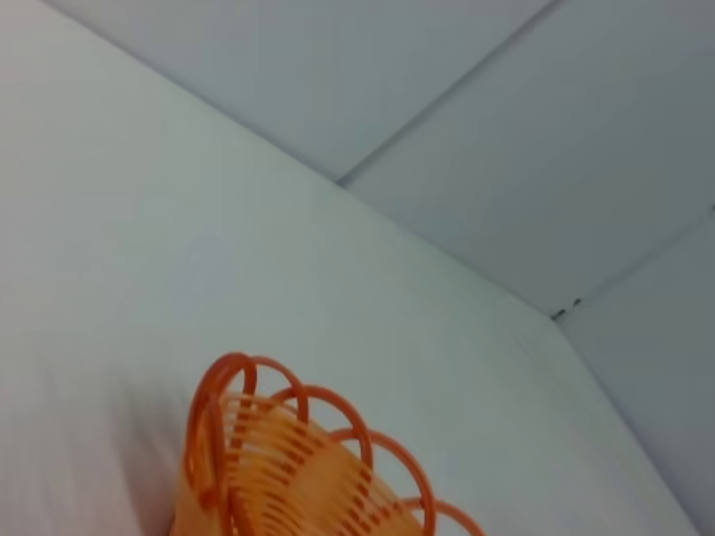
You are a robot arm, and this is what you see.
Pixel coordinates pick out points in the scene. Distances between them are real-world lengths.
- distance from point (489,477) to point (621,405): 40.0 cm
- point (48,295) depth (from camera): 27.9 cm
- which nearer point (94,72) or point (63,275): Point (63,275)
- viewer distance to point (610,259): 84.3 cm
